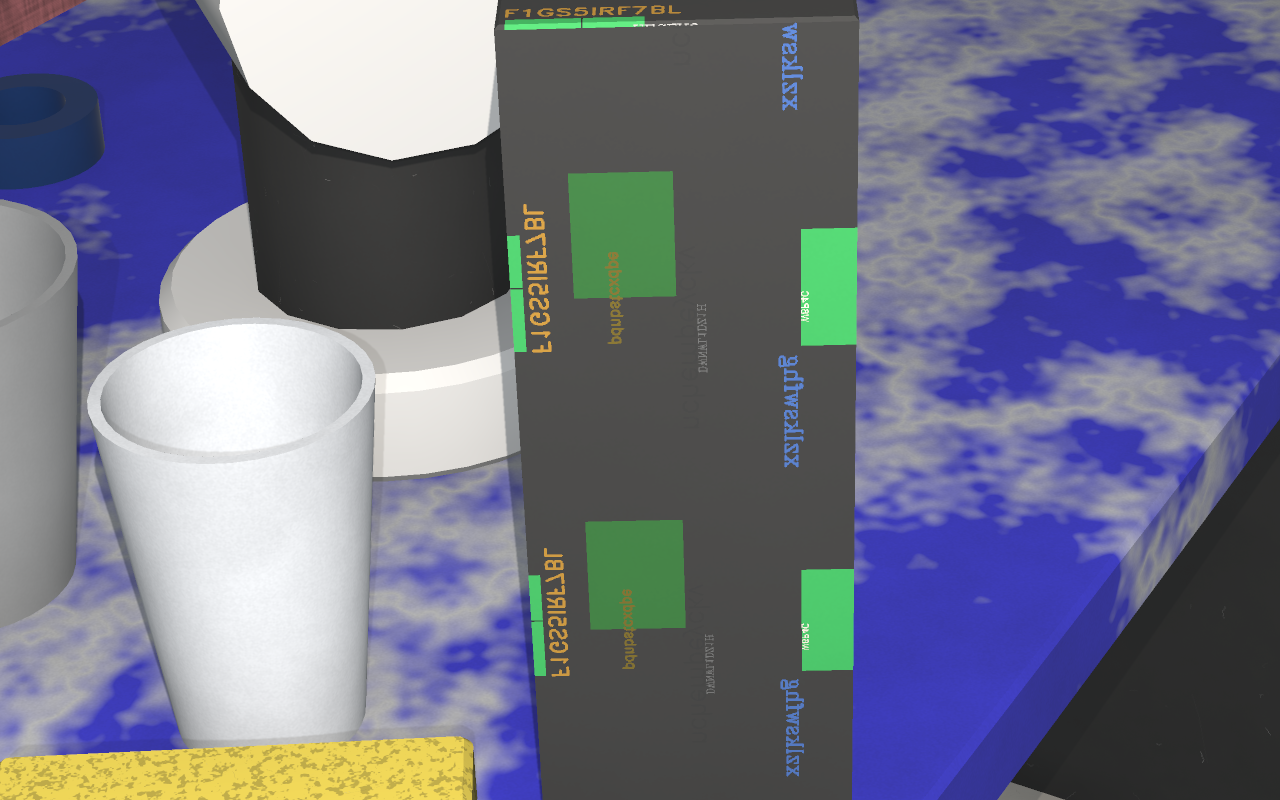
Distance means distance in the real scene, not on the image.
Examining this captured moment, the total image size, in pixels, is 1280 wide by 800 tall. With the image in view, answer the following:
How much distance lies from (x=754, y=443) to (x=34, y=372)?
205mm

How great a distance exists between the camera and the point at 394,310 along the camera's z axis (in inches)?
30.81

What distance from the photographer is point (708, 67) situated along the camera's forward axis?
542 mm

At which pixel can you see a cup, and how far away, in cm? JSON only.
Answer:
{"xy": [247, 525], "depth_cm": 62.6}

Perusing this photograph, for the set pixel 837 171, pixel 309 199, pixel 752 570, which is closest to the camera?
pixel 837 171

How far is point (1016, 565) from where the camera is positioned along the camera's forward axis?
2.417 ft

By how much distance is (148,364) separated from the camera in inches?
26.06

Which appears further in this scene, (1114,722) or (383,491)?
(1114,722)

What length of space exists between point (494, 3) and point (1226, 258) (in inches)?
10.90

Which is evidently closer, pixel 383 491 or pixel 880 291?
pixel 383 491

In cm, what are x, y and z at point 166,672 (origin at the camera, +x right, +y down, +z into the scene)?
(-11.4, 6.6, 66.8)

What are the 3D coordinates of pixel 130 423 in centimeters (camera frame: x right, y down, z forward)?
(-12.1, 0.6, 65.9)

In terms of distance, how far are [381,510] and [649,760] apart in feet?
0.546

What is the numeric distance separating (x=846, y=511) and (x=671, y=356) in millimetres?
54

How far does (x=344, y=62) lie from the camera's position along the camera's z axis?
721 millimetres

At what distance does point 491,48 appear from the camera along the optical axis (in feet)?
2.410

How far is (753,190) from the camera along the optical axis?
1.823ft

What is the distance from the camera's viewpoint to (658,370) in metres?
0.577
